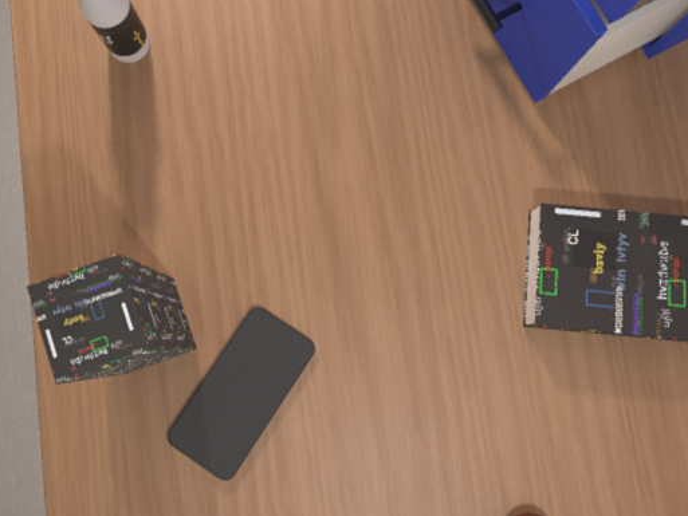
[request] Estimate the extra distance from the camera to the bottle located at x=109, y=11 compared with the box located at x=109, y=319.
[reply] 4.9 inches
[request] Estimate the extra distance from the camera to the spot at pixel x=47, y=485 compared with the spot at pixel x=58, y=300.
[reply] 6.3 inches
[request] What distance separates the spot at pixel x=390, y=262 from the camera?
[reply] 26.5 inches
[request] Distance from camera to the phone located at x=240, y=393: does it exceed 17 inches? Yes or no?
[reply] yes
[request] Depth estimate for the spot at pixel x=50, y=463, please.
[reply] 25.0 inches
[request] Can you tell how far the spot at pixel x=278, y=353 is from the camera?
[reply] 25.6 inches
